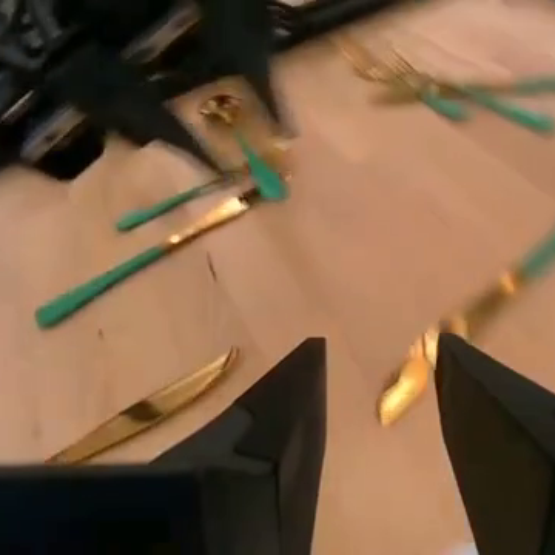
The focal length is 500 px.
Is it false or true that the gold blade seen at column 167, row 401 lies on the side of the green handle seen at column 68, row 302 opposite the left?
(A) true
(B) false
(A) true

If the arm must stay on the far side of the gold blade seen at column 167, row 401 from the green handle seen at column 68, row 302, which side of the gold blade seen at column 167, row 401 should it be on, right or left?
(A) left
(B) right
(B) right

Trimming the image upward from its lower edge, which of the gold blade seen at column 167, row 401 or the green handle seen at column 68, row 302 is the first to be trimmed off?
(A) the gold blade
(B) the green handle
(A) the gold blade

